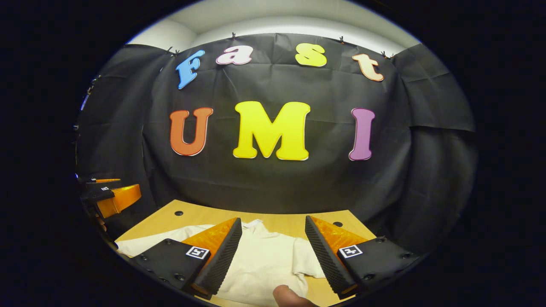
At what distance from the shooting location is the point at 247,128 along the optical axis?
2.323 feet

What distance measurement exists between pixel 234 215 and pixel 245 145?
0.451m

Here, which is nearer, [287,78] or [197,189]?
[287,78]

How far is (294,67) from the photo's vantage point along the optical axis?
65.8cm

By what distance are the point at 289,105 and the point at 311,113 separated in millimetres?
125

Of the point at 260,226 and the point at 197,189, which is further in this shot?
the point at 197,189

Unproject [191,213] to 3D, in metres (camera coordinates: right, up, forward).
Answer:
(-0.473, -0.370, 0.623)

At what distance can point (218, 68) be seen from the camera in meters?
0.667

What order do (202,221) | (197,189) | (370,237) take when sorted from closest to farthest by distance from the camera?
(370,237)
(202,221)
(197,189)

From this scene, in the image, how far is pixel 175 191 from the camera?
30.94 inches

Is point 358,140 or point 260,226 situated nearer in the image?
point 260,226

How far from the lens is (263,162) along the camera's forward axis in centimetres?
73.2

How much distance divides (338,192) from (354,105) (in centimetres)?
60.3

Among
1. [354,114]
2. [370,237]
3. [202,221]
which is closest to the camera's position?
[370,237]

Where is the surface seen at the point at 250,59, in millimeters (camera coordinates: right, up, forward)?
(-153, 722, 663)

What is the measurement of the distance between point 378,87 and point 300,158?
31.84 inches

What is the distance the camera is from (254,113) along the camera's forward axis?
0.697m

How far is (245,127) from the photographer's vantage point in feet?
2.324

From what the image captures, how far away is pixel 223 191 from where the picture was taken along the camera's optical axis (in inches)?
30.35

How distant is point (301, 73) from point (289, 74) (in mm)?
78

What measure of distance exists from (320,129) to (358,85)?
462 mm

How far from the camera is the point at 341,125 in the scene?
26.45 inches

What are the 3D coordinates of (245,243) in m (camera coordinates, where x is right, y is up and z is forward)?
(-0.112, -0.394, 0.440)
